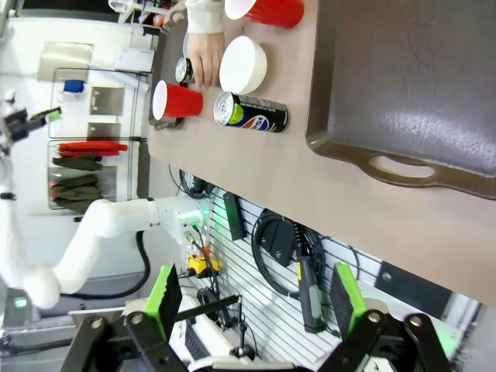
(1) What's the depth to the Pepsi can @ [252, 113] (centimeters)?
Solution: 41 cm or so.
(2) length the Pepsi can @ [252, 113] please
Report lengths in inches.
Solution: Roughly 5 in.
